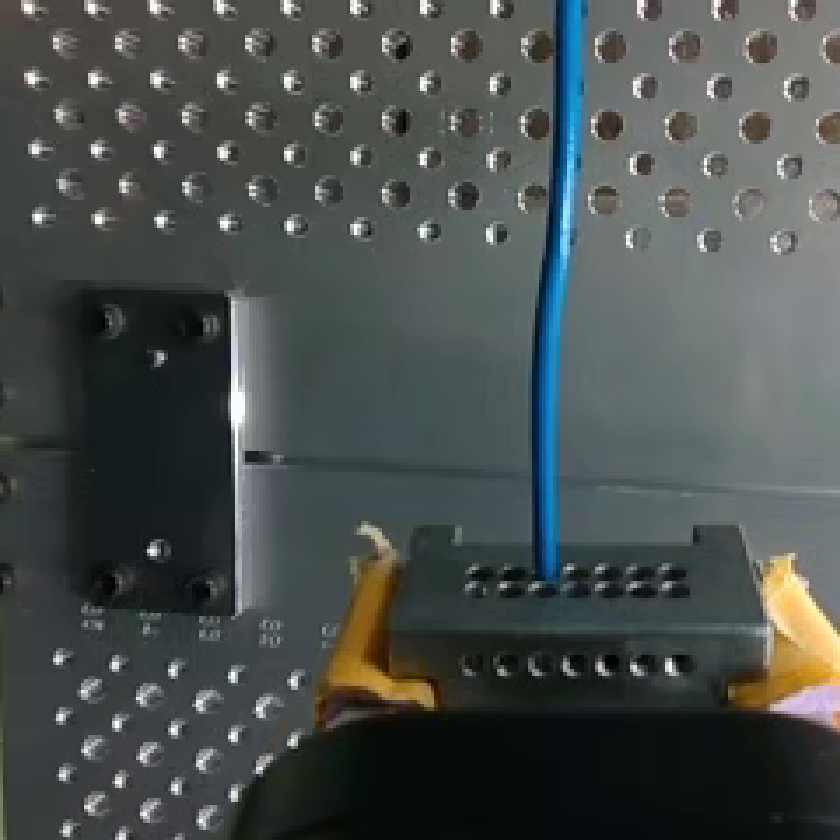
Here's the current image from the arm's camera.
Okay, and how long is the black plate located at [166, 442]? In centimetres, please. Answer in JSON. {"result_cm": 9.8}
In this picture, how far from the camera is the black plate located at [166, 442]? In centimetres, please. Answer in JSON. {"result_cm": 32.2}
